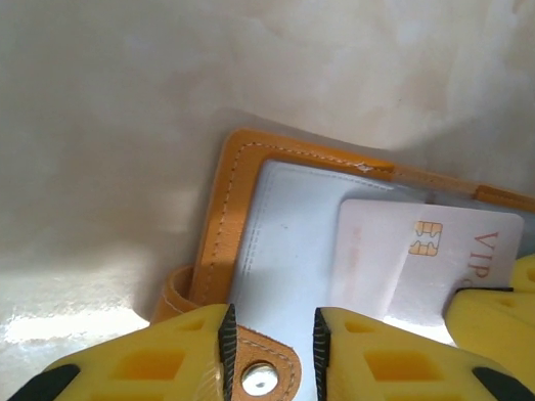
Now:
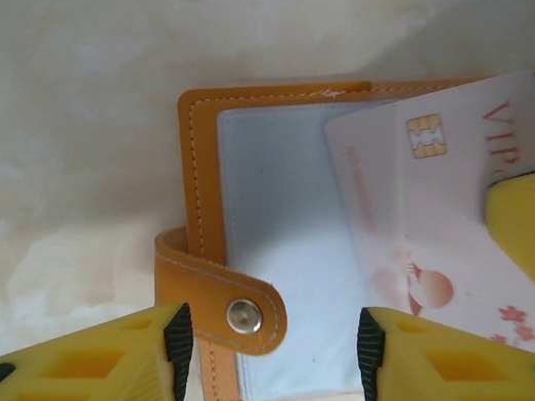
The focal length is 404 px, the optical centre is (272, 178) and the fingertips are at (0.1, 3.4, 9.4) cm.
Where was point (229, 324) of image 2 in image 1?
[243, 386]
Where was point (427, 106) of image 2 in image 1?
[435, 215]
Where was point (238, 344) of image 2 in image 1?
out of view
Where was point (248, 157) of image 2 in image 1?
[274, 209]
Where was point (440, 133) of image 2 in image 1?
[437, 239]
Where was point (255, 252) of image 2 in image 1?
[254, 304]
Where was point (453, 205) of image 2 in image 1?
[423, 296]
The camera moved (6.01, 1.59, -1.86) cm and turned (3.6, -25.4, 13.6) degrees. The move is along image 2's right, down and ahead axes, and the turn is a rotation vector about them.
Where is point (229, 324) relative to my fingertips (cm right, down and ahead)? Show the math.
In image 1: (243, 386)
Lens distortion: small
Without the rotation = (243, 386) rotated by (-3.6, 25.4, -13.6) degrees = (493, 421)
Shift in x = 493 - 229 = 264 px
Pixels from centre = 493 - 272 = 221 px
Depth = (focal length * move right - pixels from centre * move ahead) / shift = (404 * 6.01 - 221 * (-1.86)) / 264 = (2428.04 - (-411.06)) / 264 = 2839.1 / 264 = 10.8 cm
Right of the camera = (x - centre x) * depth / focal length = (229 - 272) * 10.8 / 404 = -1.1 cm
Down from the camera = (y - centre y) * depth / focal length = (324 - 178) * 10.8 / 404 = 3.9 cm
Offset = (right, down, depth) - fingertips = (-1.1, 3.9, 10.8) - (0.1, 3.4, 9.4) = (-1.2, 0.5, 1.4) cm
Between the fingers? maybe
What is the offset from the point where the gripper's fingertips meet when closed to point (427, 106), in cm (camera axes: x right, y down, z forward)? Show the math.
In image 1: (435, 215)
Lens distortion: small
Without the rotation = (435, 215) rotated by (-3.6, 25.4, -13.6) degrees = (722, 178)
Shift in x = 722 - 427 = 295 px
Pixels from centre = 722 - 272 = 450 px
Depth = (focal length * move right - pixels from centre * move ahead) / shift = (404 * 6.01 - 450 * (-1.86)) / 295 = (2428.04 - (-837)) / 295 = 3265.04 / 295 = 11.1 cm
Right of the camera = (x - centre x) * depth / focal length = (427 - 272) * 11.1 / 404 = 4.3 cm
Down from the camera = (y - centre y) * depth / focal length = (106 - 178) * 11.1 / 404 = -2.0 cm
Offset = (right, down, depth) - fingertips = (4.3, -2.0, 11.1) - (0.1, 3.4, 9.4) = (4.2, -5.4, 1.7) cm
Between the fingers? no
